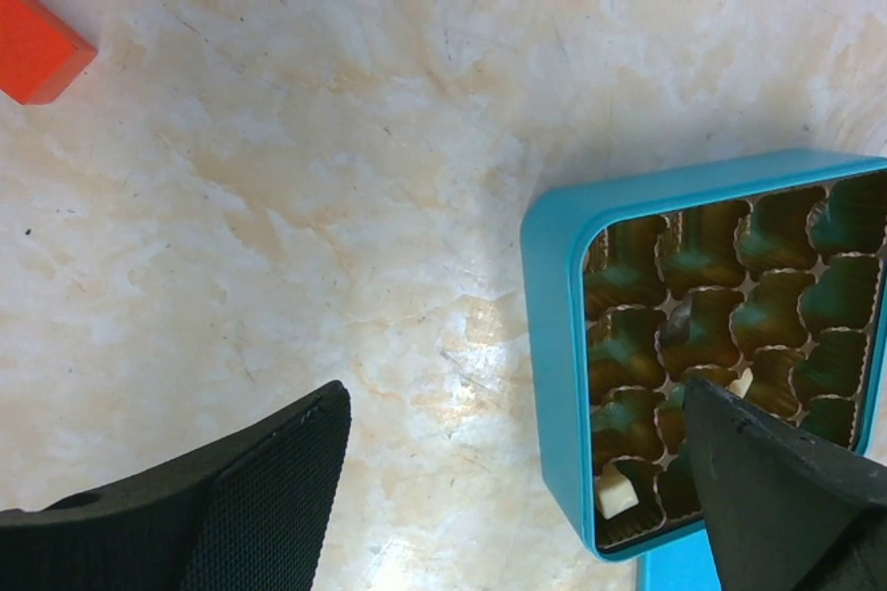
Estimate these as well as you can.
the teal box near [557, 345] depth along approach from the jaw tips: 7.7 cm.
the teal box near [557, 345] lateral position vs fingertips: Right: 1.8 cm.
